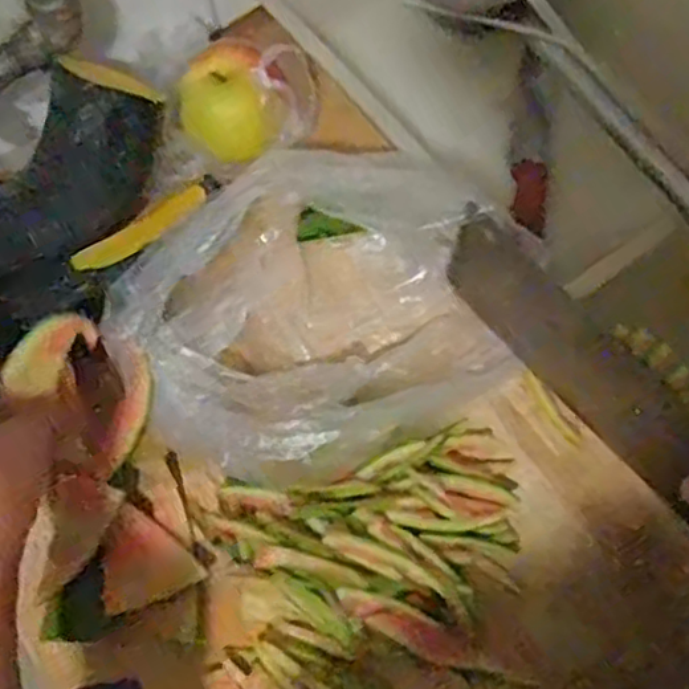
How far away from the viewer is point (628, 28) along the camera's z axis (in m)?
0.606

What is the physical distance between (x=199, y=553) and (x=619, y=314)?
11.59 inches

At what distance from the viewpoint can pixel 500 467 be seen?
0.493 m

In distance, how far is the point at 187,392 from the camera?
1.612 feet

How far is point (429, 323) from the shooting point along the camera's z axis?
520mm

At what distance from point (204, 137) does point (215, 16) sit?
12.0cm

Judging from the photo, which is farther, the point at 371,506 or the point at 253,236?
the point at 253,236

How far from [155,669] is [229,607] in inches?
2.03

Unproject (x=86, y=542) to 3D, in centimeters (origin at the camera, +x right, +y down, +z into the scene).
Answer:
(-15.1, 11.6, 49.2)

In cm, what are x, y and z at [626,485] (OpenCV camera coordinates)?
(16.6, 8.3, 48.5)

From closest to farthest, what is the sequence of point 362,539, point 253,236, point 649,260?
point 362,539 → point 649,260 → point 253,236

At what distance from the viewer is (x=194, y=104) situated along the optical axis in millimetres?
537

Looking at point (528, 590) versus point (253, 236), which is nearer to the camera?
point (528, 590)

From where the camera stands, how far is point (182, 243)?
494 mm

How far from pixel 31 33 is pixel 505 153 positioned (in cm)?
33.1

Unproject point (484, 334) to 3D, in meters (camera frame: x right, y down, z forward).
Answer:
(0.088, -0.006, 0.518)

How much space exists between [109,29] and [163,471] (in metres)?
0.295

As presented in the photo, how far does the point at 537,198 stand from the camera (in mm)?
578

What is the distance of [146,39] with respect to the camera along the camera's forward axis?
576 millimetres

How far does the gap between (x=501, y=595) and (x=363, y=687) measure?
0.301 feet

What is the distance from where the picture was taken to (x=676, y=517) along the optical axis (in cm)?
47.0

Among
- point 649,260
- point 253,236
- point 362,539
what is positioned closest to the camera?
point 362,539
